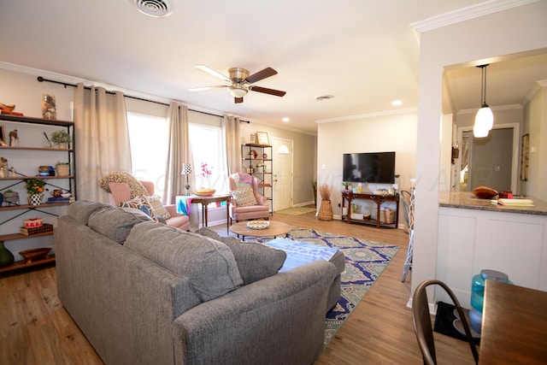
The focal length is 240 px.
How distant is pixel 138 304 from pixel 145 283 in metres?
0.14

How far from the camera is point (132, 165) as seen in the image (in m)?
4.05

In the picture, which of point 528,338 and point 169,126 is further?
point 169,126

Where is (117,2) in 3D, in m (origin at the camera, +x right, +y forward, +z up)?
(-1.23, 1.87, 1.42)

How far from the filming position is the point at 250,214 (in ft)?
16.1

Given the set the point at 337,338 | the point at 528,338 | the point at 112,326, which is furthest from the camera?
the point at 337,338

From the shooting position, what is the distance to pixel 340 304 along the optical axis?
90.0 inches

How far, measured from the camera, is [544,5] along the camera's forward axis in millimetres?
1712

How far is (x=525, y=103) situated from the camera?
14.5ft

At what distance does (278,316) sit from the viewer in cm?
112

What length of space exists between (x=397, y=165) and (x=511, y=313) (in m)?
5.05

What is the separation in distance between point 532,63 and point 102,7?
4.54m

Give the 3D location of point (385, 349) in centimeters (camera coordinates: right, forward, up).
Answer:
(81, 173, -122)

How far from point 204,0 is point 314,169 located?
7.33 m

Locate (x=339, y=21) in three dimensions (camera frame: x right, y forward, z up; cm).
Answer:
(59, 210, 143)

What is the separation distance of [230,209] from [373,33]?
3926 millimetres

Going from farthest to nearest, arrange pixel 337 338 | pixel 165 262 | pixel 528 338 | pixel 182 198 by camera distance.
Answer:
pixel 182 198 → pixel 337 338 → pixel 165 262 → pixel 528 338

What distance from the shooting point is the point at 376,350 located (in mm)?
1723

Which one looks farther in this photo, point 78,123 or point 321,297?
point 78,123

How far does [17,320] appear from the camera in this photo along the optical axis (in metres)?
2.00

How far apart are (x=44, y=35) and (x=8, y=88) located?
1.34m

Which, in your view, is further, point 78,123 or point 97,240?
point 78,123

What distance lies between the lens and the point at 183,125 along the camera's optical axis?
461 cm
